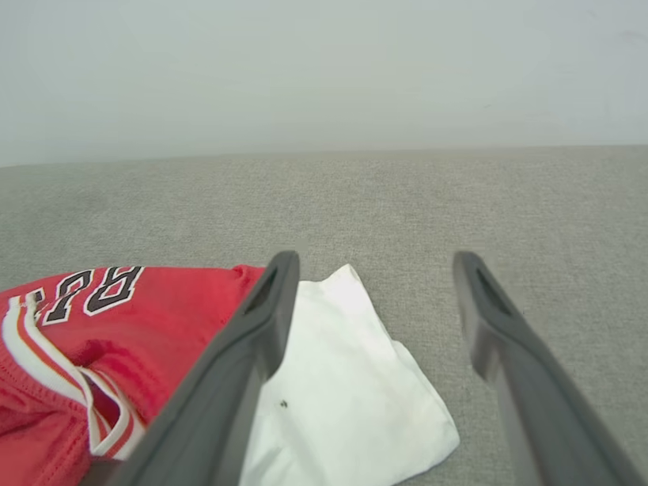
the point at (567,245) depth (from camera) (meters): 0.27
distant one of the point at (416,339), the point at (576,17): point at (576,17)
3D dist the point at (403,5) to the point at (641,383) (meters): 0.46
